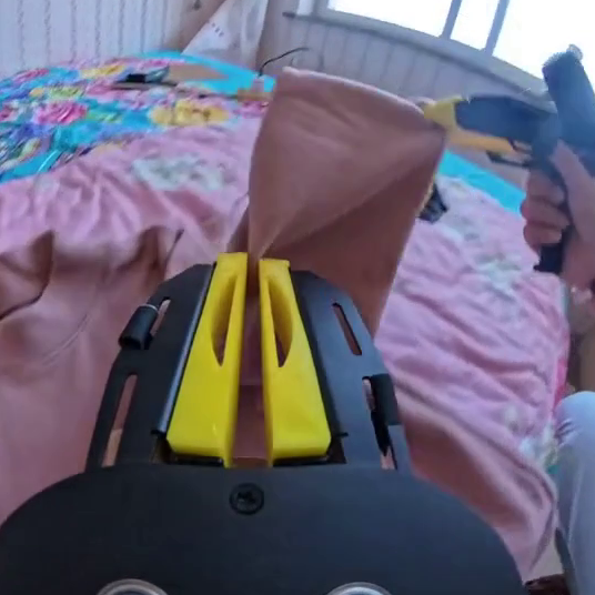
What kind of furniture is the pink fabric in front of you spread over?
A bed

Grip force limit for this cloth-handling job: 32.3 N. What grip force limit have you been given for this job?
My grip force limit for this job is 32.3 N.

Which is nearer in depth, pixel [425, 261] or the spot @ [1, 376]?
The spot @ [1, 376]

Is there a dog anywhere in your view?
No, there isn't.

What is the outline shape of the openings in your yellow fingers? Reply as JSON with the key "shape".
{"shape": "teardrop"}

